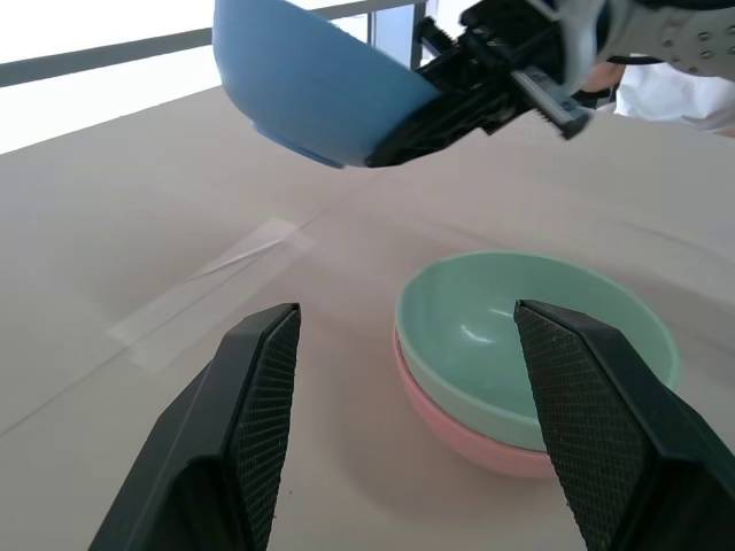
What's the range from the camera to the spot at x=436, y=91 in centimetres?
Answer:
~20.7 cm
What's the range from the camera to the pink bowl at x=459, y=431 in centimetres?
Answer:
~20.3 cm
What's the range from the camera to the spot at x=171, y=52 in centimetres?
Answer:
~83.7 cm
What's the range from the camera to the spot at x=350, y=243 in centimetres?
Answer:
~39.1 cm
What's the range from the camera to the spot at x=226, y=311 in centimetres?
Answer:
~32.8 cm
